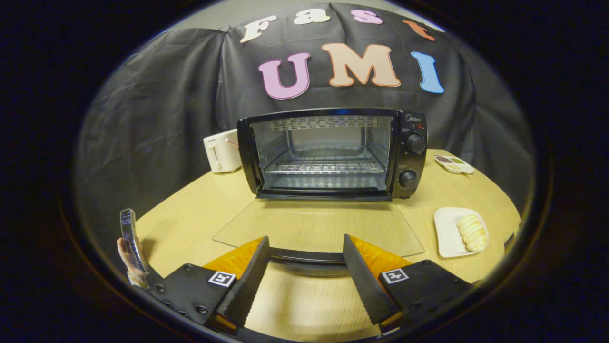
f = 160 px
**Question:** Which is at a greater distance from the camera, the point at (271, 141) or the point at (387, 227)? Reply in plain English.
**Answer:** The point at (271, 141) is further.

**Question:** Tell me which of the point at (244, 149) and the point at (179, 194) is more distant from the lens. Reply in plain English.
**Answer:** The more distant is the point at (179, 194).

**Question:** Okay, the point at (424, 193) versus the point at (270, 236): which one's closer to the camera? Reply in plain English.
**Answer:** The point at (270, 236) is nearer.

